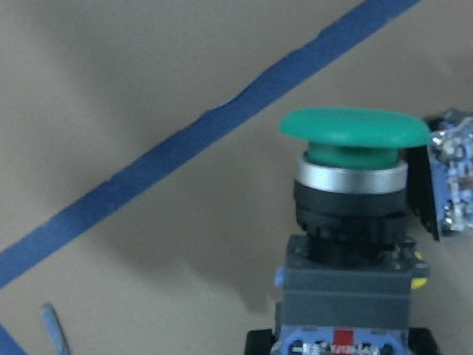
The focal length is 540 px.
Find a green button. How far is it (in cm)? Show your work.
Position in the image: (347, 138)
Edge pixels: (292, 136), (427, 141)
Size in pixels = √((427 - 292)² + (141 - 136)²) = 135 px
Actual size ≈ 3.4 cm
Distance from the camera = focal length · actual size / size in pixels = 540 · 3.4 / 135 = 13.6 cm
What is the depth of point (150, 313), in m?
0.185
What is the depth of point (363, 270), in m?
0.131
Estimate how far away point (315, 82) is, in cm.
17.4
